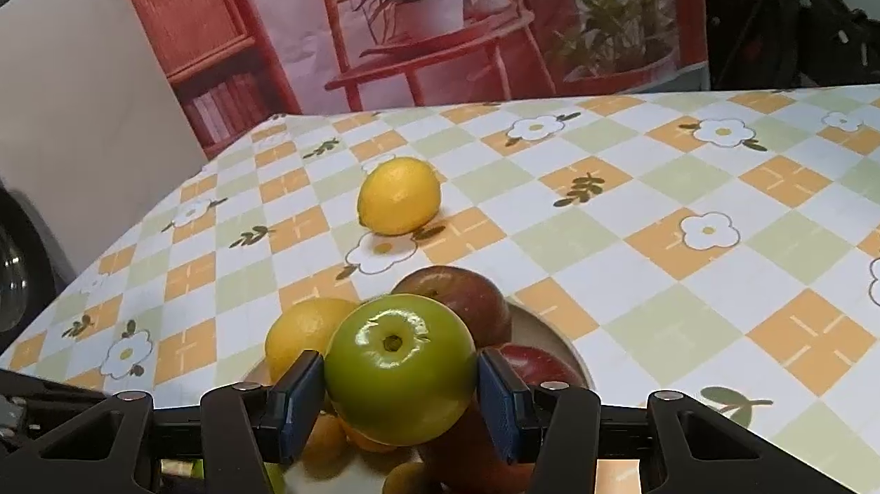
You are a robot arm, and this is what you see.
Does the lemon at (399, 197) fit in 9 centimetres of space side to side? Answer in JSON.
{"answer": true}
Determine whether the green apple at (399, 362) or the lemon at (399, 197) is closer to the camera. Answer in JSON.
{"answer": "green apple"}
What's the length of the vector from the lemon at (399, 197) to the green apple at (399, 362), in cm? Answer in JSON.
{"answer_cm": 25.0}
